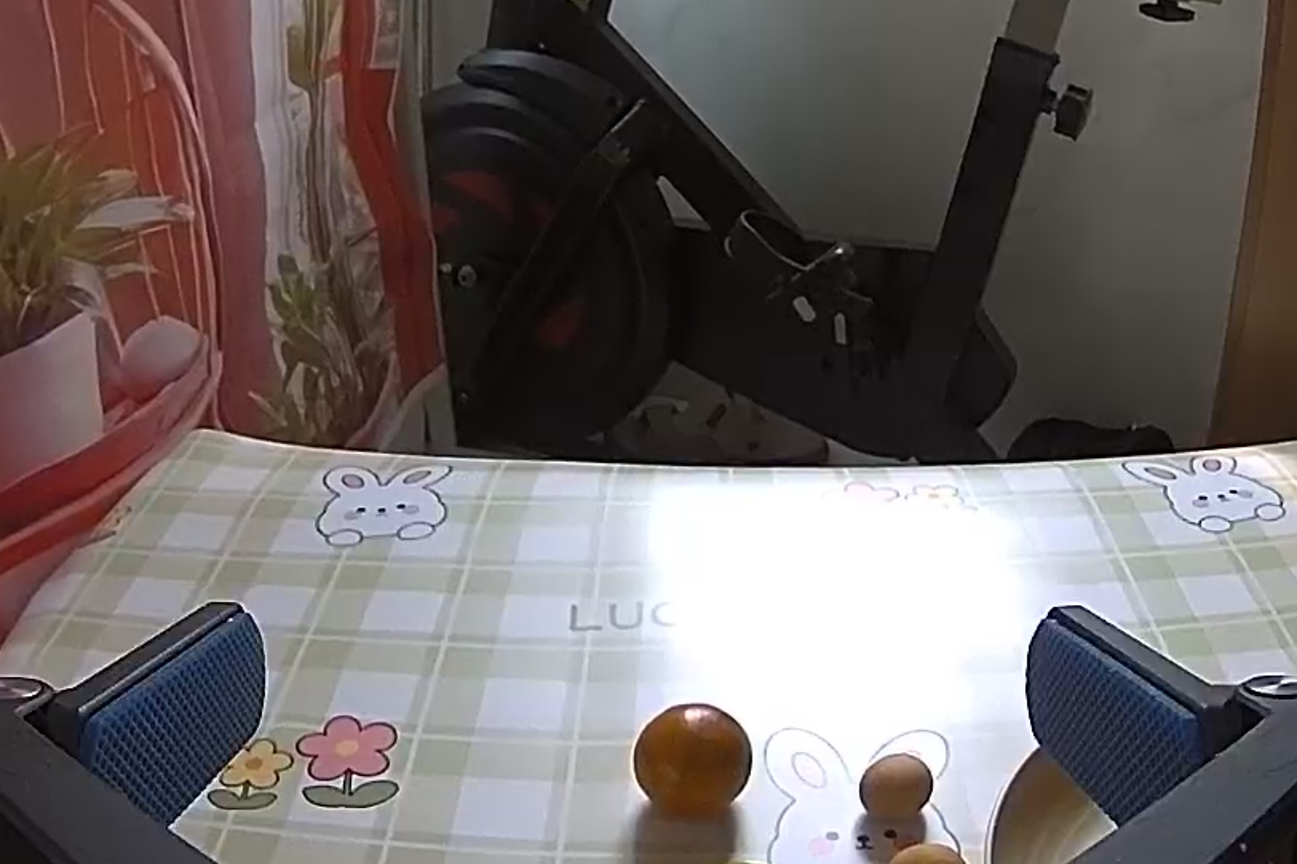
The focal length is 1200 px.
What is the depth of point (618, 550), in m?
0.593
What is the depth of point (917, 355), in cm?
124.7
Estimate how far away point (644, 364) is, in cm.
143.3
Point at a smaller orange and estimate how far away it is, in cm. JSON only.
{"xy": [695, 759], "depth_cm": 41.0}
